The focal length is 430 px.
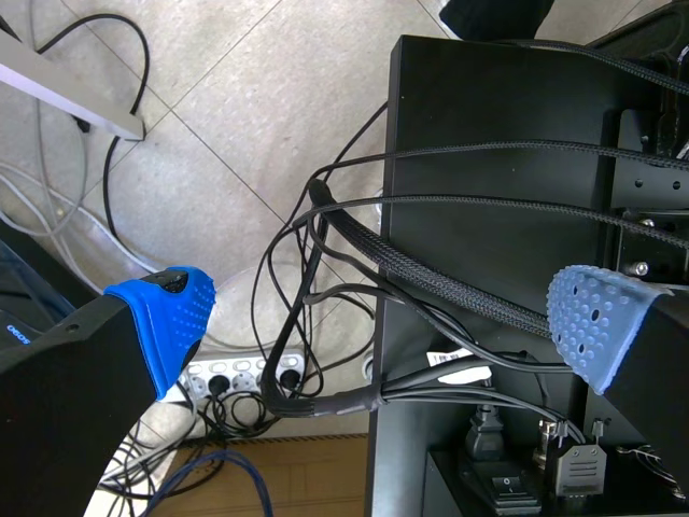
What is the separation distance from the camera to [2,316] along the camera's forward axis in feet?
2.139

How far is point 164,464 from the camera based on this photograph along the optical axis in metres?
0.776

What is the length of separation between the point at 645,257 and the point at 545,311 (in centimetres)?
7.6

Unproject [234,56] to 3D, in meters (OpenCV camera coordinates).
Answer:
(-0.193, -0.356, 0.711)

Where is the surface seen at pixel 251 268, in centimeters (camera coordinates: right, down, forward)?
(-17.5, 0.3, 76.8)

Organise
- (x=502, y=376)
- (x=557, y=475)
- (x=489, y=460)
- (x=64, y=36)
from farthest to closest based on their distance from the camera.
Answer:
(x=64, y=36) → (x=502, y=376) → (x=489, y=460) → (x=557, y=475)

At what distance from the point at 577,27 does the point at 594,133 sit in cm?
64.2

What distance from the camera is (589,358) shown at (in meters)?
0.092

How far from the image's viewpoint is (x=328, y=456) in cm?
74.7

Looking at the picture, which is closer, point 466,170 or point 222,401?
point 466,170

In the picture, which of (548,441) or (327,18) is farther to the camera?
(327,18)

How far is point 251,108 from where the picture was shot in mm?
727

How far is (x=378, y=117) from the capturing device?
75.0 cm

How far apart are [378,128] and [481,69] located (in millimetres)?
491

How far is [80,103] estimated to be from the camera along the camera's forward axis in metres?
0.504

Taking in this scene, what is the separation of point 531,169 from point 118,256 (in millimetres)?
697

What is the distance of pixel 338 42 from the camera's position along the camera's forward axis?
725 mm

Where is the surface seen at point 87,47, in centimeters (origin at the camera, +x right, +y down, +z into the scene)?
(-42.6, -35.9, 68.5)

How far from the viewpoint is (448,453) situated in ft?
1.004

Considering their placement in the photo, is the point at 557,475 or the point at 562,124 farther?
the point at 562,124

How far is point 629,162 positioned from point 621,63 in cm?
6.5

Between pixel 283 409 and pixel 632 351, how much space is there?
12.27 inches

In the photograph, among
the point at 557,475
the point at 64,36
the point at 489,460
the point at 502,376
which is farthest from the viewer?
the point at 64,36
